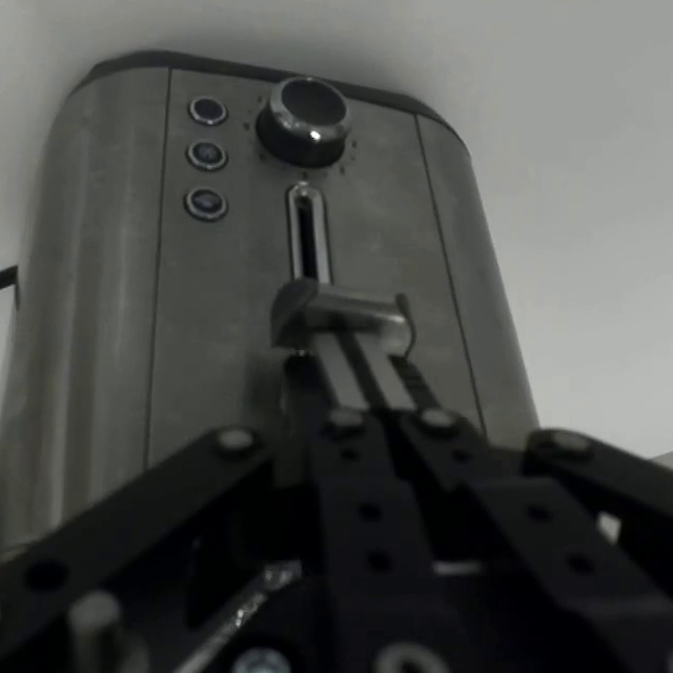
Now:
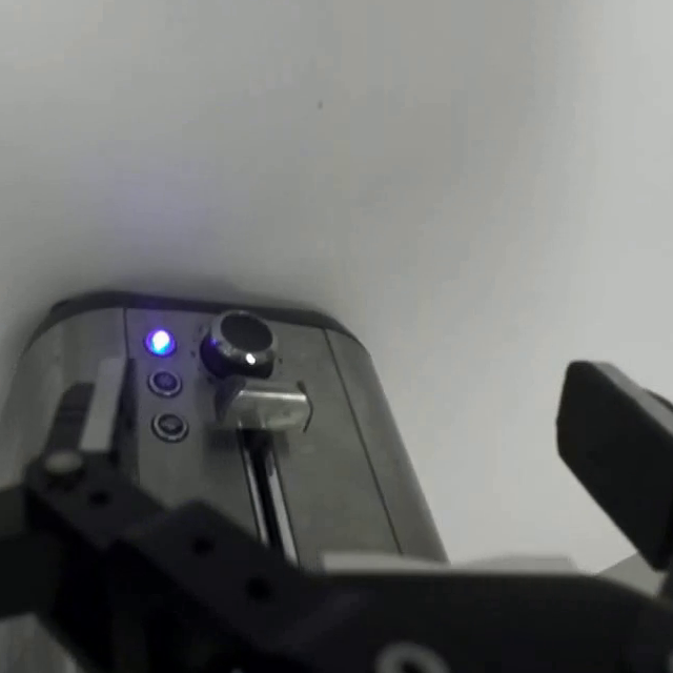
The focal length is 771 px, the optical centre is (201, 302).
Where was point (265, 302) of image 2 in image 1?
[342, 75]
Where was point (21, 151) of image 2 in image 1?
out of view
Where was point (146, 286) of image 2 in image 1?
[202, 48]
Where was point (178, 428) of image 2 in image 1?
[215, 206]
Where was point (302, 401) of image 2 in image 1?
[375, 192]
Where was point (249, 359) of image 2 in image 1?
[314, 134]
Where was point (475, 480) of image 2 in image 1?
[571, 323]
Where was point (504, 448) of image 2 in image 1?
[612, 289]
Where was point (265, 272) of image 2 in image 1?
[348, 39]
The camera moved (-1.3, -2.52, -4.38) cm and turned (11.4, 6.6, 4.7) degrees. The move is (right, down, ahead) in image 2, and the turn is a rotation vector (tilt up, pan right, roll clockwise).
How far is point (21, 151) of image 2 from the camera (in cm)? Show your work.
In image 1: out of view, so can't triangulate
Estimated depth ≈ 27.4 cm
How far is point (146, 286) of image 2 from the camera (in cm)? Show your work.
In image 1: (202, 48)
Lens distortion: small
Corrected for the turn = (202, 48) rotated by (-11.4, -6.6, -4.7) degrees = (101, 213)
Parallax in y = 213 - 286 = -73 px
Pixels from centre = 213 - 302 = -89 px
Depth = (focal length × move down - pixels from centre × move ahead) / parallax = (771 × (-2.52) - (-89) × (-4.38)) / (-73) = (-1942.92 - 389.82) / (-73) = -2332.74 / (-73) = 32.0 cm
